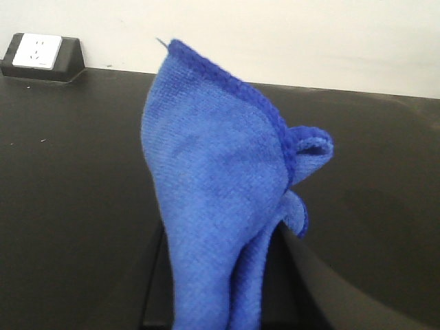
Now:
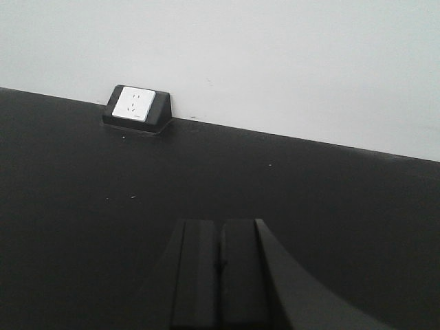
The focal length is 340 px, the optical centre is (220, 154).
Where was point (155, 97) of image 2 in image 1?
[62, 43]
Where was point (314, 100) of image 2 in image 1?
[233, 37]
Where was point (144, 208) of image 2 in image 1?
[57, 149]
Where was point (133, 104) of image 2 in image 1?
[36, 52]
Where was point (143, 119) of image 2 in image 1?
[50, 67]
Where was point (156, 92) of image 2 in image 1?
[63, 38]
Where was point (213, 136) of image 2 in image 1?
[133, 82]
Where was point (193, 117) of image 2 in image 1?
[109, 66]
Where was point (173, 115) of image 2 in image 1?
[86, 65]
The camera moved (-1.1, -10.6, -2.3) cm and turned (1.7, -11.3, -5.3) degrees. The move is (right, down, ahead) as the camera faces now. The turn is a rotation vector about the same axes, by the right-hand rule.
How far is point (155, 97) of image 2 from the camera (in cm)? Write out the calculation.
In image 1: (62, 43)
Lens distortion: small
Corrected for the turn = (62, 43) rotated by (-1.7, 11.3, 5.3) degrees = (148, 51)
Parallax in y = 51 - 97 = -46 px
Pixels from centre = 51 - 154 = -103 px
Depth = (focal length · move down - pixels from centre · move ahead) / parallax = (340 · (-10.6) - (-103) · (-2.3)) / (-46) = (-3604 - 236.9) / (-46) = -3840.9 / (-46) = 83.5 cm
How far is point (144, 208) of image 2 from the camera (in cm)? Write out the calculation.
In image 1: (57, 149)
Lens distortion: small
Corrected for the turn = (57, 149) rotated by (-1.7, 11.3, 5.3) degrees = (134, 148)
Parallax in y = 148 - 208 = -60 px
Pixels from centre = 148 - 154 = -6 px
Depth = (focal length · move down - pixels from centre · move ahead) / parallax = (340 · (-10.6) - (-6) · (-2.3)) / (-60) = (-3604 - 13.8) / (-60) = -3617.8 / (-60) = 60.3 cm
